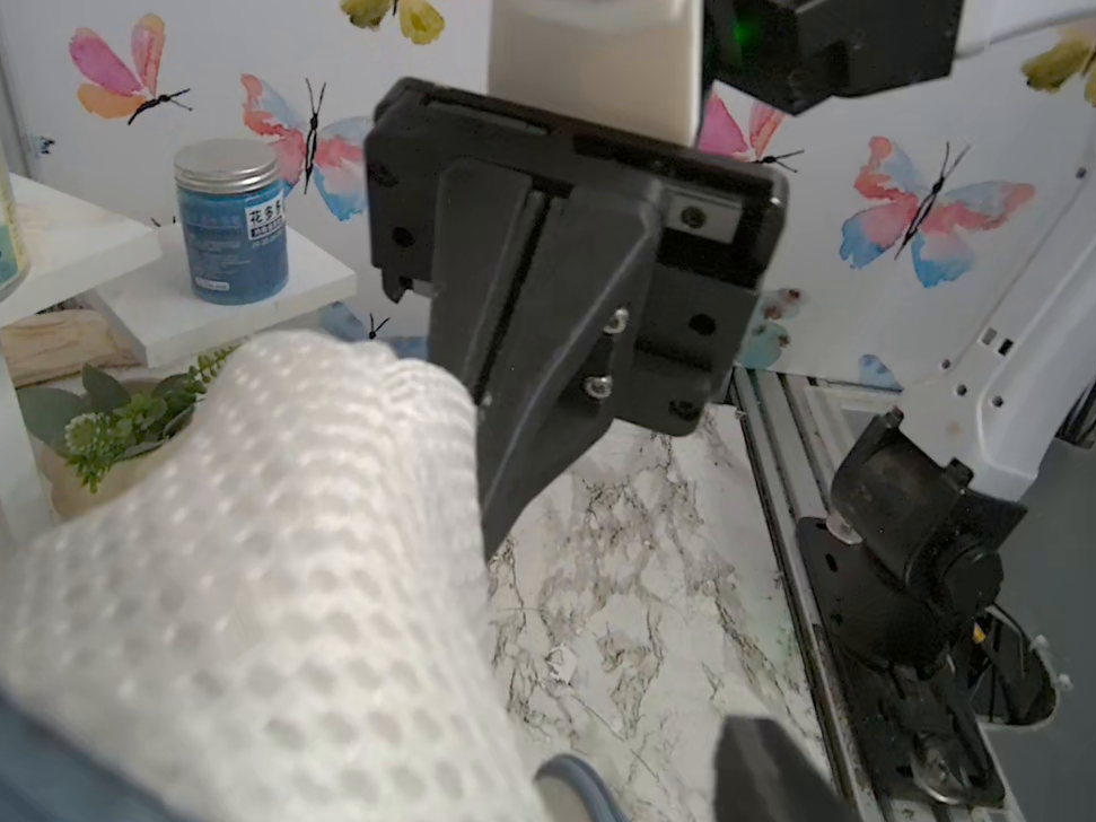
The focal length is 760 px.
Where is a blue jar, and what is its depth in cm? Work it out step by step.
Pixel: (228, 168)
Edge pixels: (181, 226), (283, 215)
Span in pixels = √((283 − 181)² + (226 − 215)²) = 103 px
True span ≈ 6.2 cm
Distance = focal length × true span / span in pixels = 760 × 6.2 / 103 = 45.7 cm
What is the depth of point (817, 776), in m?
0.08
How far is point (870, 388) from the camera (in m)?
0.78
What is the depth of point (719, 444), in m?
0.68
